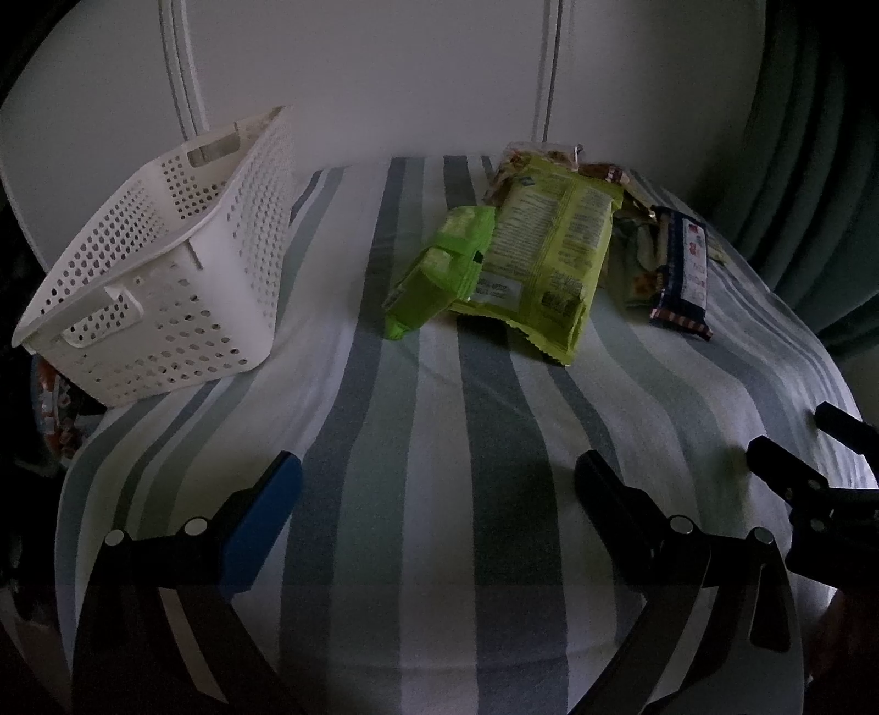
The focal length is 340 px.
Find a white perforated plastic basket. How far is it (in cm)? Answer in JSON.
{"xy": [165, 275], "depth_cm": 10.6}
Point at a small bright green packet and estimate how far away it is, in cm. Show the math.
Location: (440, 270)
Endpoints: (418, 256), (471, 295)
Size in pixels = √((471 - 418)² + (295 - 256)²) = 66 px
Real size ≈ 3.3 cm
Distance = focal length · real size / size in pixels = 340 · 3.3 / 66 = 17.0 cm
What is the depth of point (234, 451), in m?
0.139
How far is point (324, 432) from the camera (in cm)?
15.0
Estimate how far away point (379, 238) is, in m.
0.254
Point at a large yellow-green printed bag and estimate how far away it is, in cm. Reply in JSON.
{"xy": [550, 248], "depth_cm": 17.8}
